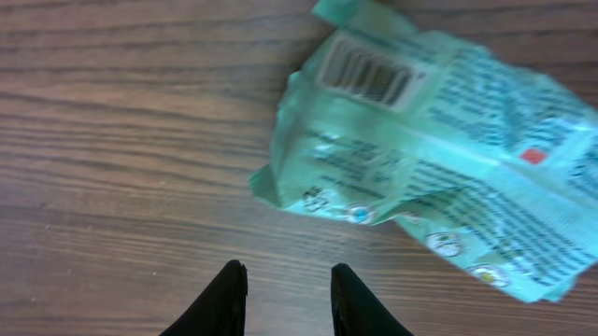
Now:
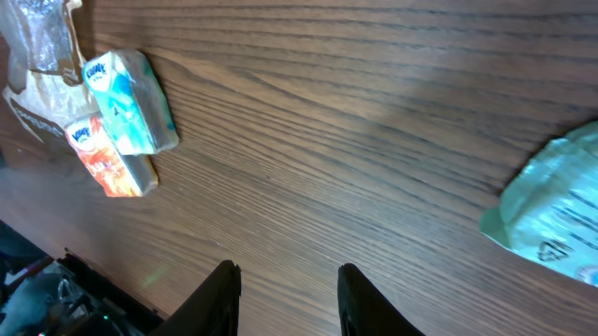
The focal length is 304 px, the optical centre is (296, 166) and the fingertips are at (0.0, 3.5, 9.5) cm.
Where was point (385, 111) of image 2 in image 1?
[123, 91]
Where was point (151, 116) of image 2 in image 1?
out of view
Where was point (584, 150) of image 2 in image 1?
[306, 80]
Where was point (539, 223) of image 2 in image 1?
[296, 172]
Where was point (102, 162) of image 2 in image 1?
out of view
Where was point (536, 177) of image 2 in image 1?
[286, 122]
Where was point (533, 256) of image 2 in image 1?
[302, 209]
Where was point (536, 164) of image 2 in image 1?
[284, 107]
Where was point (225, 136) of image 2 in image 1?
out of view
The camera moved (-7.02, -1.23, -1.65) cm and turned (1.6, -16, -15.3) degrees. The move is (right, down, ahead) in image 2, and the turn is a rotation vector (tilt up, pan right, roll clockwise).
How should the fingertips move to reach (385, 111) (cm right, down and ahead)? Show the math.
Same point in image 1: (123, 91)
Lens distortion: small
Corrected for the turn = (123, 91) rotated by (-1.6, 16, 15.3) degrees = (243, 79)
Disparity in x = 243 - 385 = -142 px
Pixels from centre = 243 - 296 = -53 px
Depth = (focal length * move right - pixels from centre * move ahead) / disparity = (304 * (-7.02) - (-53) * (-1.65)) / (-142) = (-2134.08 - 87.45) / (-142) = -2221.53 / (-142) = 15.6 cm
Right of the camera = (x - centre x) * depth / focal length = (385 - 296) * 15.6 / 304 = 4.6 cm
Down from the camera = (y - centre y) * depth / focal length = (111 - 166) * 15.6 / 304 = -2.8 cm
Offset = (right, down, depth) - fingertips = (4.6, -2.8, 15.6) - (0.0, 3.5, 9.5) = (4.6, -6.3, 6.1) cm
Is that point where the fingertips would close? no
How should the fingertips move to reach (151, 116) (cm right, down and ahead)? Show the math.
Same point in image 1: out of view, so can't triangulate
Depth ≈ 21.7 cm
Right of the camera = (x - centre x) * depth / focal length = (151 - 296) * 21.7 / 304 = -10.4 cm
Down from the camera = (y - centre y) * depth / focal length = (116 - 166) * 21.7 / 304 = -3.6 cm
Offset = (right, down, depth) - fingertips = (-10.4, -3.6, 21.7) - (0.0, 3.5, 9.5) = (-10.4, -7.1, 12.2) cm
Is that point where the fingertips would close? no
